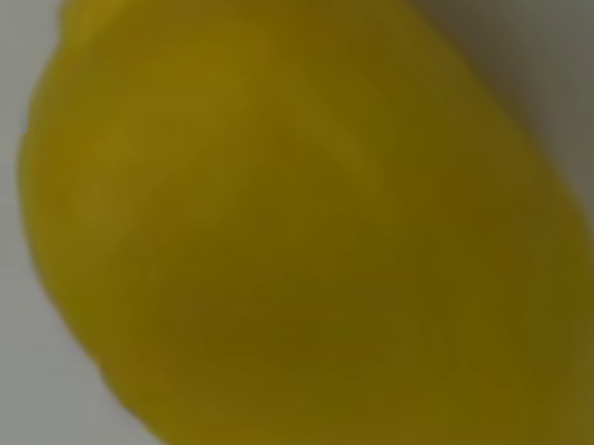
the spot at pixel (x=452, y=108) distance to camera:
182 mm
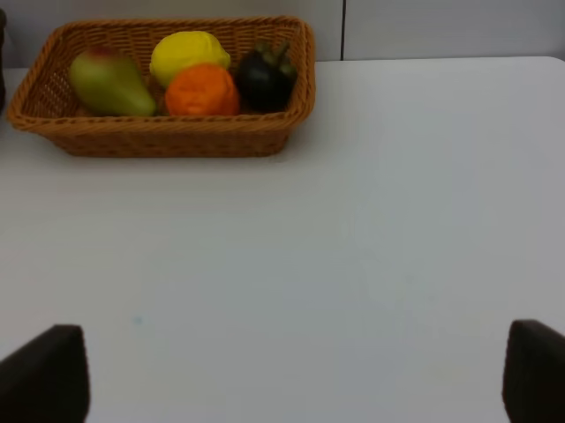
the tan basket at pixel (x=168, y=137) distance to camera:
512 mm
